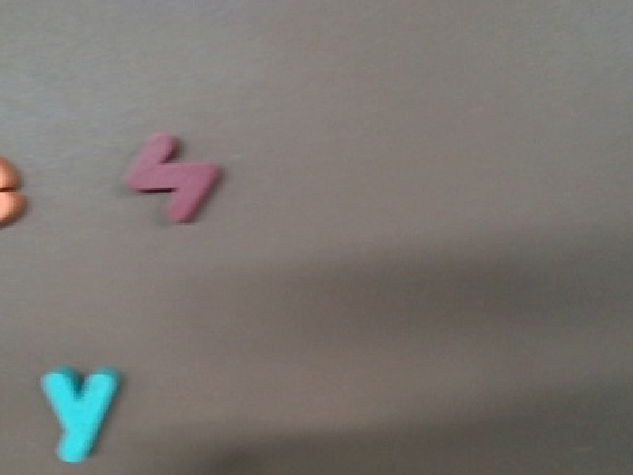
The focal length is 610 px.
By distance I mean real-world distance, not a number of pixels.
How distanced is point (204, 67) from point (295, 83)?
0.03m

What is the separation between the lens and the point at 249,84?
0.666 ft

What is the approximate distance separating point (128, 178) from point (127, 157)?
11 mm

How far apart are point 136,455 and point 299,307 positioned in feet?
0.26

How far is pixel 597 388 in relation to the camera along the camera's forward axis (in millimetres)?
217

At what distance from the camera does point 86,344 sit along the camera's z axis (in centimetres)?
20.6

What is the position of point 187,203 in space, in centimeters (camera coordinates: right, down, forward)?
(-4.2, -1.1, 19.6)

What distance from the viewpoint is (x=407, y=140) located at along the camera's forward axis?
20.7 cm

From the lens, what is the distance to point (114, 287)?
20.5cm

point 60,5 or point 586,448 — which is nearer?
point 60,5

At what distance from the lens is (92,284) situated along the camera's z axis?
0.671 ft

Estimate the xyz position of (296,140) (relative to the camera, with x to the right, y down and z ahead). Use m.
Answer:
(-0.007, -0.032, 0.205)

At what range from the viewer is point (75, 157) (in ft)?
0.66

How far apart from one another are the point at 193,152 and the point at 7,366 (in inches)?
3.98

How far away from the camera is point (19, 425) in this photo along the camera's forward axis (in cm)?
20.7

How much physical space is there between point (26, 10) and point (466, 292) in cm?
17.4

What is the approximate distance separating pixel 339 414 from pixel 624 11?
0.16 m

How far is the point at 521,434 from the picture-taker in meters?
0.22

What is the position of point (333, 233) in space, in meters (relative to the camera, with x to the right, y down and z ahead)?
(0.005, -0.001, 0.208)
